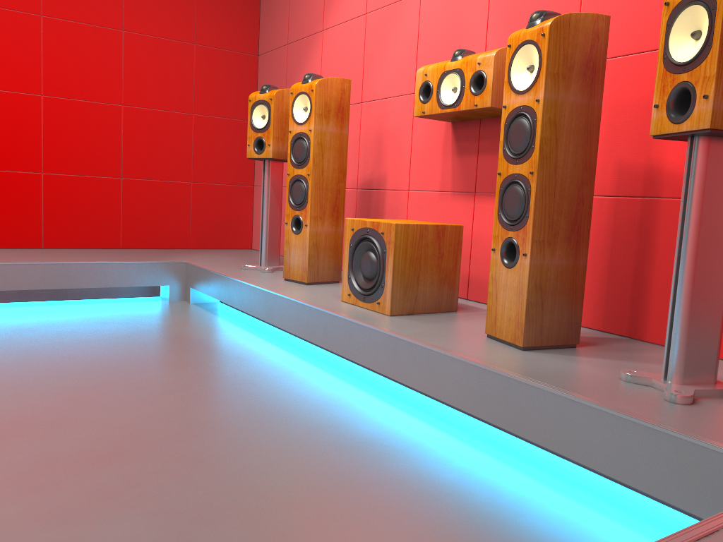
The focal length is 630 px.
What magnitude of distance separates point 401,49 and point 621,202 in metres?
1.59

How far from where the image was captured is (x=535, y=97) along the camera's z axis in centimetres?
189

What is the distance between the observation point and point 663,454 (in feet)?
4.28

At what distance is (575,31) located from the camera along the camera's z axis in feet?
6.15

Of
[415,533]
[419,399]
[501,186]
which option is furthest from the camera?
[419,399]

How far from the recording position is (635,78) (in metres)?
2.20

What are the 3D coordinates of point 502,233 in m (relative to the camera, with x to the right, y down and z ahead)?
(0.46, -0.12, 2.04)

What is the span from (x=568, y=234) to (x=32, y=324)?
2522mm

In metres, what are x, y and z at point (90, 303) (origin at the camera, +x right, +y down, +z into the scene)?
(-1.59, 0.19, 3.67)

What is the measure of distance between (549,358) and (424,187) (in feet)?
4.93

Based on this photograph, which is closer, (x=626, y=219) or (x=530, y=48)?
(x=530, y=48)

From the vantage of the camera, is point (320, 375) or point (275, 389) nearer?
point (275, 389)

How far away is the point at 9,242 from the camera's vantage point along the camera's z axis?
13.3ft

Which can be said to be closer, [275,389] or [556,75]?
[556,75]

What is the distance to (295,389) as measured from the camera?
2255 mm

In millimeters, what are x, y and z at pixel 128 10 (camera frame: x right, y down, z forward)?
(-1597, -1780, 4284)

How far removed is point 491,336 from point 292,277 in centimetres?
137

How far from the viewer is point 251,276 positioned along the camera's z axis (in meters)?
3.34

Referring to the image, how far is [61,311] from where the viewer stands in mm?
3398

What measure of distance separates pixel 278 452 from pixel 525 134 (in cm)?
119

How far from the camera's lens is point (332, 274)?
3240mm

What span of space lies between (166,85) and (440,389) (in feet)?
11.5

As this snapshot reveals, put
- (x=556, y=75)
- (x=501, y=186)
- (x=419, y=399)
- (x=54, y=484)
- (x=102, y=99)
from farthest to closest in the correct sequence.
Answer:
(x=102, y=99) → (x=419, y=399) → (x=501, y=186) → (x=556, y=75) → (x=54, y=484)
